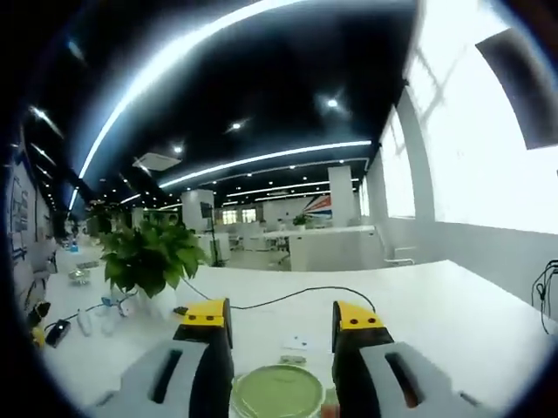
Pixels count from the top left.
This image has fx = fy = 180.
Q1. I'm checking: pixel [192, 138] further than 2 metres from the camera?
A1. yes

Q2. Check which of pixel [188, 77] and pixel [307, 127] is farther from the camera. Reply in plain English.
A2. That would be pixel [307, 127].

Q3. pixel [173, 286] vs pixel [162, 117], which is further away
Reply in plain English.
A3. My answer is pixel [162, 117].

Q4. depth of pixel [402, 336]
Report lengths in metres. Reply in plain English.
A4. 0.31 metres from the camera.

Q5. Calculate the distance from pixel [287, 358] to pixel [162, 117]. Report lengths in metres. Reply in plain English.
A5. Straight line: 3.48 metres.

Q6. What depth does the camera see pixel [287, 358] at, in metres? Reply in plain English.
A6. Pixel [287, 358] sits about 0.31 metres away.

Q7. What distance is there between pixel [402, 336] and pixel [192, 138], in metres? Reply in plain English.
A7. Close to 4.01 metres.

